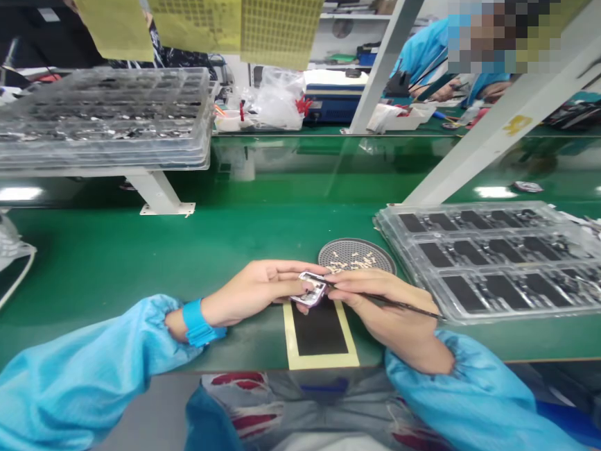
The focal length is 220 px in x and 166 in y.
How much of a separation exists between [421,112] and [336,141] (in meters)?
0.28

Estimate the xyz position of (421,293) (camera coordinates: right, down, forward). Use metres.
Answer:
(0.116, 0.087, 0.232)

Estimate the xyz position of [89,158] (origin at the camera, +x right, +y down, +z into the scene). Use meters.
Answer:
(-0.266, -0.111, 0.235)

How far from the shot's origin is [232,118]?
0.61 meters

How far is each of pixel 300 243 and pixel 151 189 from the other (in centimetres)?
27.7

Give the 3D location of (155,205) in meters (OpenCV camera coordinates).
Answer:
(-0.263, -0.049, 0.357)

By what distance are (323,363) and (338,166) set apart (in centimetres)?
80.3

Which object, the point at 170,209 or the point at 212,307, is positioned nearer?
the point at 212,307

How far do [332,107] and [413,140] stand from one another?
1.461 ft

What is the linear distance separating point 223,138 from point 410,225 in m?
0.64

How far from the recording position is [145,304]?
0.20 meters

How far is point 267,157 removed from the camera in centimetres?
80.6

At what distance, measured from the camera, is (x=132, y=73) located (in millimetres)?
433

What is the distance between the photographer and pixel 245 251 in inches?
14.22

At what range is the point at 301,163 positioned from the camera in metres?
0.88

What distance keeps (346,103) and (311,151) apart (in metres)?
0.22

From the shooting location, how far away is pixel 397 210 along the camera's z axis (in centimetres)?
39.9

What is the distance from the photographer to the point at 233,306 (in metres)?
0.21

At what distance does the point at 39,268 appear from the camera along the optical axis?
0.30 meters
